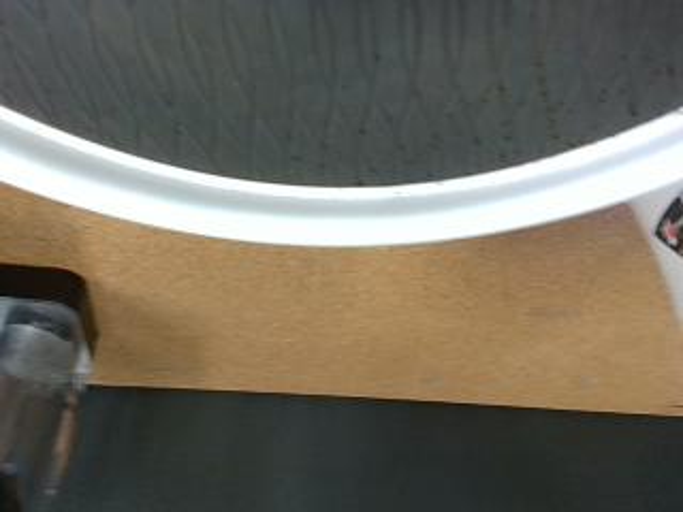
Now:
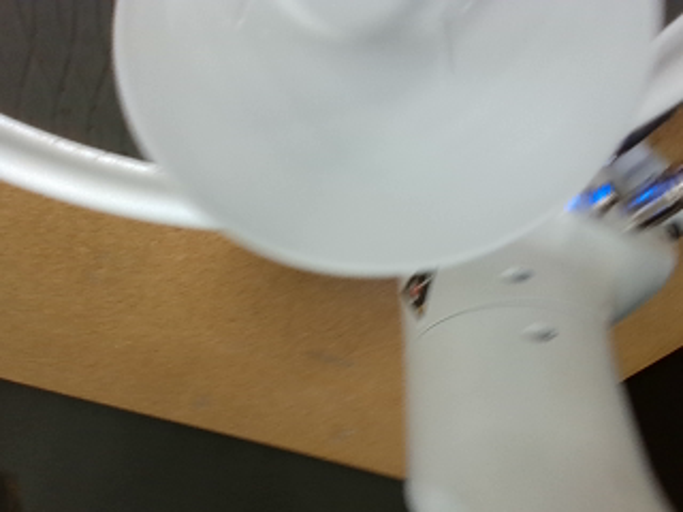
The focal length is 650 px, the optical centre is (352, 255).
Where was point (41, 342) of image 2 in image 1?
[275, 353]
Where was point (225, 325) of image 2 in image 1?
[441, 302]
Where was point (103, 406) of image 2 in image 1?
[342, 398]
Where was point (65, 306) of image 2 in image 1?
[288, 317]
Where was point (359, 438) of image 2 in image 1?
[604, 384]
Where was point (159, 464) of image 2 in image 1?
[406, 443]
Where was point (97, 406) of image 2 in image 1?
[336, 399]
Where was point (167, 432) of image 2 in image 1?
[406, 411]
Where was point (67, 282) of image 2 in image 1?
[286, 295]
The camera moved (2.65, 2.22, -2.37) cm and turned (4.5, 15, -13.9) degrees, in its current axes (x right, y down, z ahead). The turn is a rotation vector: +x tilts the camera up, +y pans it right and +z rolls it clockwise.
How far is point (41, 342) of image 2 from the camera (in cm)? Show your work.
Match in image 1: (275, 353)
Lens distortion: small
Without the rotation = (275, 353) rotated by (-4.5, -15, 13.9) degrees = (61, 370)
Shift in y = 370 - 342 = 28 px
Pixels from centre = 370 - 255 = 115 px
Depth = (focal length × move down - pixels from centre × move ahead) / shift = (650 × 2.22 - 115 × (-2.37)) / 28 = (1443 - (-272.55)) / 28 = 1715.55 / 28 = 61.3 cm
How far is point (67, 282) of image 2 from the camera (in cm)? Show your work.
Match in image 1: (286, 295)
Lens distortion: small
Without the rotation = (286, 295) rotated by (-4.5, -15, 13.9) degrees = (91, 311)
Shift in y = 311 - 282 = 29 px
Pixels from centre = 311 - 255 = 56 px
Depth = (focal length × move down - pixels from centre × move ahead) / shift = (650 × 2.22 - 56 × (-2.37)) / 29 = (1443 - (-132.72)) / 29 = 1575.72 / 29 = 54.3 cm
